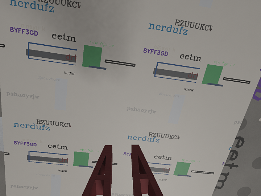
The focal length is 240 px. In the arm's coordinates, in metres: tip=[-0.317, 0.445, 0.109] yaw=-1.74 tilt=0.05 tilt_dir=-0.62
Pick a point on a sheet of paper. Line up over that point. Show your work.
Sheet of paper: at (124, 90)
Where the gripper would land: (120, 115)
Offset right in the image: about 0.003 m
Offset up in the image: about 0.023 m
Image right, in the arm's axes = (cos(yaw), sin(yaw)) = (cos(-1.74), sin(-1.74)) = (-0.168, -0.986)
Image up, in the arm's axes = (-sin(yaw), cos(yaw)) = (0.986, -0.168)
Move = offset right * image right + offset up * image up = 0.003 * (-0.168, -0.986) + 0.023 * (0.986, -0.168) = (0.022, -0.007) m
Goal = tip + move = (-0.317, 0.445) + (0.022, -0.007) = (-0.295, 0.438) m
Distance to move = sqrt(0.022^2 + (-0.007)^2) = 0.023 m
Lined up to begin with (within 0.02 m)? 0.023 >= 0.02, so no
